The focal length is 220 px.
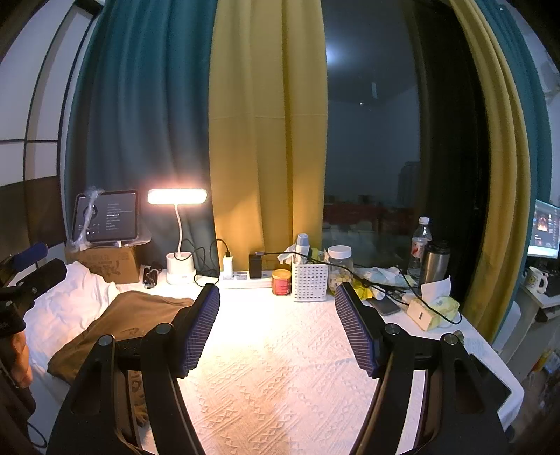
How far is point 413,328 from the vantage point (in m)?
0.399

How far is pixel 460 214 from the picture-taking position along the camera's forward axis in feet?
2.303

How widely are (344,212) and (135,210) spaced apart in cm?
77.3

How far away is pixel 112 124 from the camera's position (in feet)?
1.719

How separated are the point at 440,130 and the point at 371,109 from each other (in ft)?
1.200

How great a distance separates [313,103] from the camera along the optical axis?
0.467 metres

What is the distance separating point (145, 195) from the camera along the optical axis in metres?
0.595

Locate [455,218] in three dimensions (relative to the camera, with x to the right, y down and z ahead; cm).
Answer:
(80.2, -4.0, 72.9)

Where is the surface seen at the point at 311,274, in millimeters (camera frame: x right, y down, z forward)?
(88, 122, 543)

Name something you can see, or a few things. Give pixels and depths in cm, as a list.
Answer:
- white textured cloth [280, 378]: 31.4 cm
- lamp [179, 268]: 64.2 cm

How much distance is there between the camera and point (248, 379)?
1.012 ft

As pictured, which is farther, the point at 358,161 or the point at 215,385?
the point at 358,161

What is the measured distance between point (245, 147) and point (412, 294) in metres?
0.611

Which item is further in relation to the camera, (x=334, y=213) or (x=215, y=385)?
(x=334, y=213)

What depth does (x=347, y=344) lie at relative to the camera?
39.0 cm

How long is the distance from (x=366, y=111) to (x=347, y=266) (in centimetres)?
64.5

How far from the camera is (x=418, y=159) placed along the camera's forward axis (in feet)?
2.808

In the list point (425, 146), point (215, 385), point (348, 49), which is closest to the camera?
point (215, 385)
